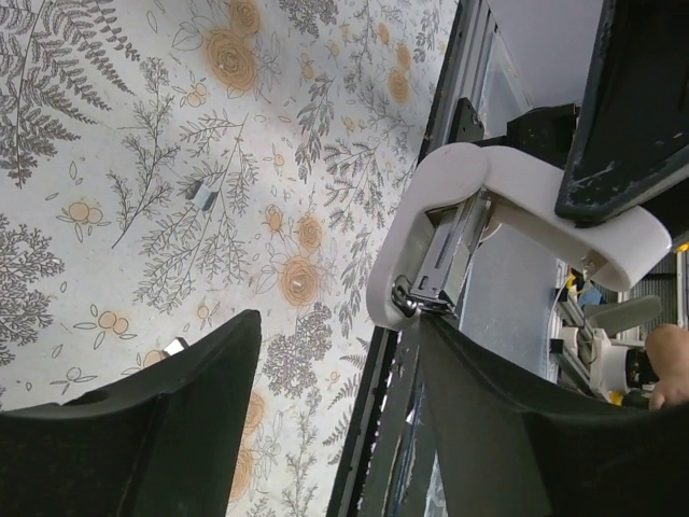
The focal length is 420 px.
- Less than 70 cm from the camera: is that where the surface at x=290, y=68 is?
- yes
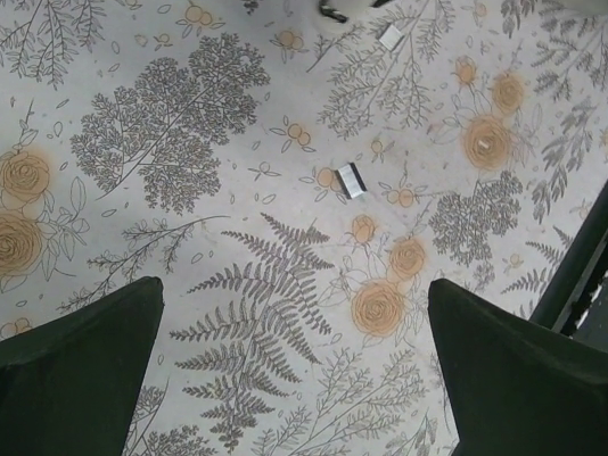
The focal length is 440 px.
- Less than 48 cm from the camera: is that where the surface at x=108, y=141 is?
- yes
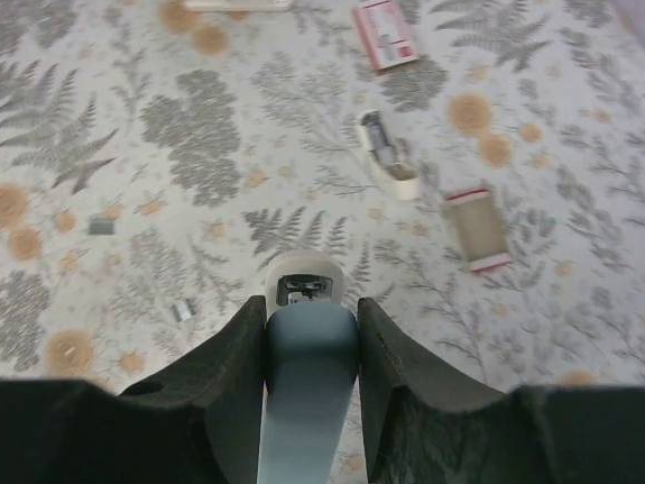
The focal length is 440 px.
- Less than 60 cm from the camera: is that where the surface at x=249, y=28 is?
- yes
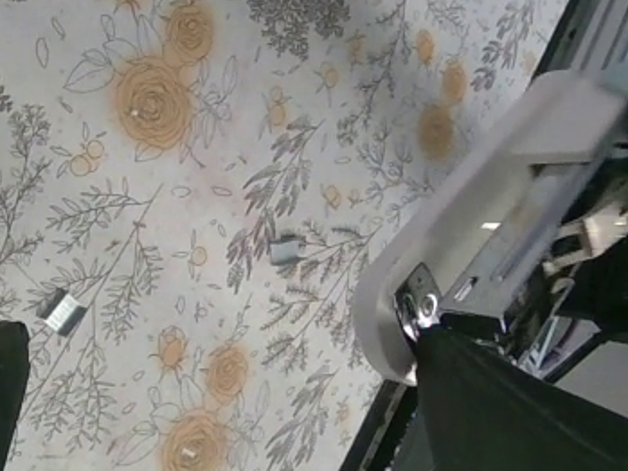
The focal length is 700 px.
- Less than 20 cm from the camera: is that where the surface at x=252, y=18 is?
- no
